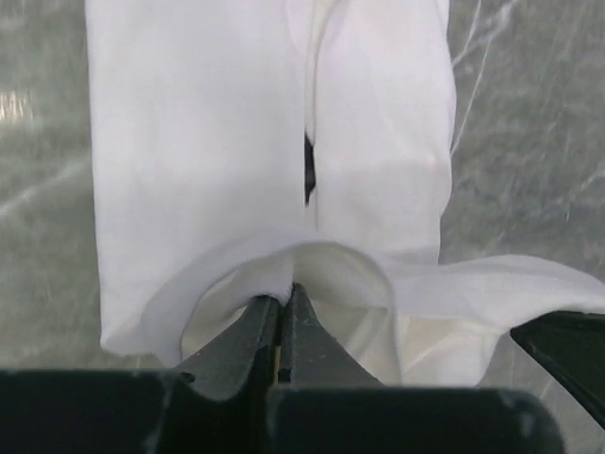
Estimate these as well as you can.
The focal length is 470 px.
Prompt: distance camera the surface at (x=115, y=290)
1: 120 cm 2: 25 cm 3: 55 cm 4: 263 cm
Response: 2

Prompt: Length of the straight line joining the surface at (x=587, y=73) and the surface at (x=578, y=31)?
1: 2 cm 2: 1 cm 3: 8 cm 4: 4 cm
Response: 4

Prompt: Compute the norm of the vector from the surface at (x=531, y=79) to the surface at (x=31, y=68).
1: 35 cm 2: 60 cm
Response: 1

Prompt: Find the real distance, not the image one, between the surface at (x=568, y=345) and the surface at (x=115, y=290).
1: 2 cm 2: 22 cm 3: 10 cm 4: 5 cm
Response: 2

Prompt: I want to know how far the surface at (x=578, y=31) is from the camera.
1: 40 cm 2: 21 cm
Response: 1

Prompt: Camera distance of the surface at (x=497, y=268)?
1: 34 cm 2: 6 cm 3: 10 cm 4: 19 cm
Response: 4

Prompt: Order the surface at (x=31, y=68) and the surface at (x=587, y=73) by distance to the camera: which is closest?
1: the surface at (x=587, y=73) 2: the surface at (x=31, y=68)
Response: 2

